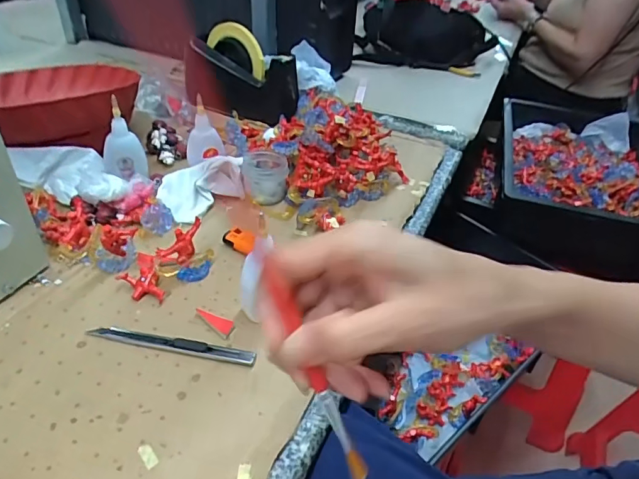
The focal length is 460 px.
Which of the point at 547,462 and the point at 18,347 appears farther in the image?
the point at 547,462

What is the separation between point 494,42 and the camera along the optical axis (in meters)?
1.046

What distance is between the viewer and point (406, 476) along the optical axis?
0.356 meters

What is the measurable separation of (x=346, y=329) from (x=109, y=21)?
107.6cm

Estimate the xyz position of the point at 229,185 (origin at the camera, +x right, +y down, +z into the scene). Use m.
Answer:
(-0.106, -0.063, 0.546)

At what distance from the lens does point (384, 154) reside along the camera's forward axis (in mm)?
584

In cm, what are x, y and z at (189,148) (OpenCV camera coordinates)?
(-16.2, -11.4, 58.1)

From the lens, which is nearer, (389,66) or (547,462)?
(389,66)

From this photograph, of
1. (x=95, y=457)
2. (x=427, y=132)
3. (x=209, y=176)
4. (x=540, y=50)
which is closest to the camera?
(x=95, y=457)

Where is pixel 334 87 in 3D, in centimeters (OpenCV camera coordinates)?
(2.4, -25.1, 76.4)

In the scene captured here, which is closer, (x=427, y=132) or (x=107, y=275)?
(x=107, y=275)

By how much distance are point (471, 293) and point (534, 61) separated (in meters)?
1.290

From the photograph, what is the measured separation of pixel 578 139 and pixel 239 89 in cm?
78.2

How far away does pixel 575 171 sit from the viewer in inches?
33.16

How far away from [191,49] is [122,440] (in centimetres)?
64.4

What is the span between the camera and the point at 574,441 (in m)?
1.120

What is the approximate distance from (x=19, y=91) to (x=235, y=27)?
0.331 meters

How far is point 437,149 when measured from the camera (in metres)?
0.692

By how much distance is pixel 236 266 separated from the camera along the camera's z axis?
465mm

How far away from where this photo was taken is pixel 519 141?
1.003 m

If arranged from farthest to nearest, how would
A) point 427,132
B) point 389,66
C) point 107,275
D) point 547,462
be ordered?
1. point 547,462
2. point 389,66
3. point 427,132
4. point 107,275

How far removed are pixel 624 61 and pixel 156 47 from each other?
4.043 feet

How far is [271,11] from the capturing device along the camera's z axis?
2.706 ft
